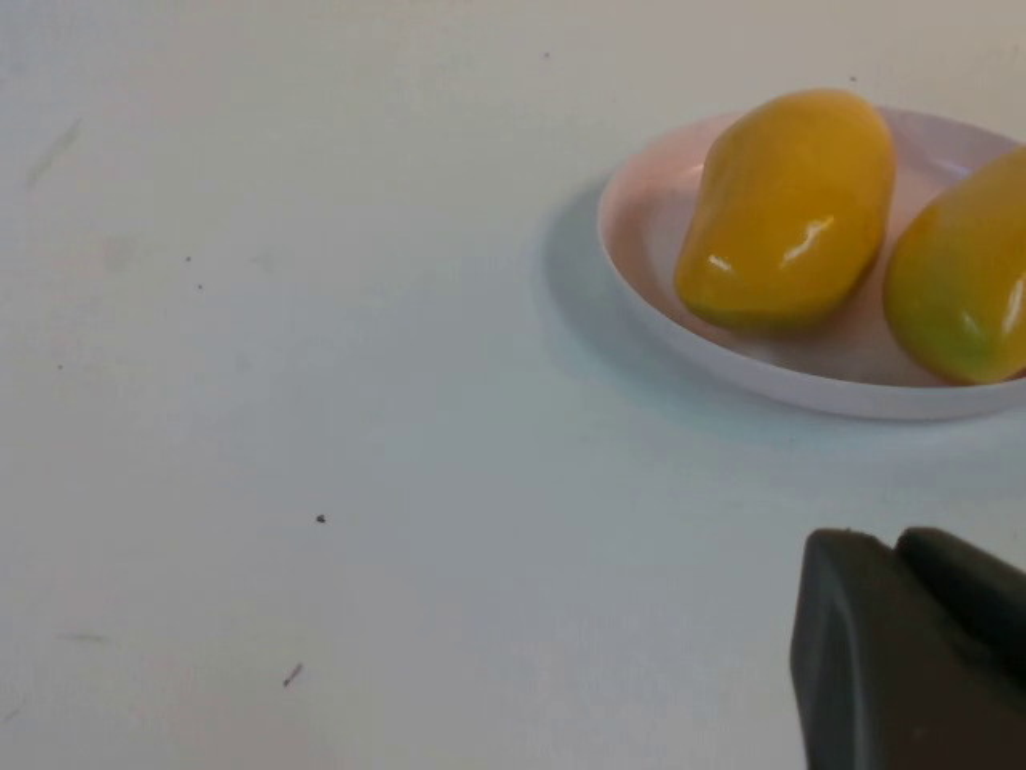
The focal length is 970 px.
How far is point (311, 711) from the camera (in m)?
0.241
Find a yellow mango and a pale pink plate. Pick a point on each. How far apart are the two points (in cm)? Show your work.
Yellow mango: pixel (789, 223), depth ≈ 29.9 cm
Pale pink plate: pixel (850, 369), depth ≈ 32.2 cm
Offset across the image ≈ 5.1 cm
Depth offset = 32.2 - 29.9 = 2.3 cm
Total distance = sqrt(offset across the image^2 + depth offset^2) = sqrt(5.1^2 + 2.3^2) = 5.6 cm
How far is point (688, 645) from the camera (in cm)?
25.0
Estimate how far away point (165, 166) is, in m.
0.445
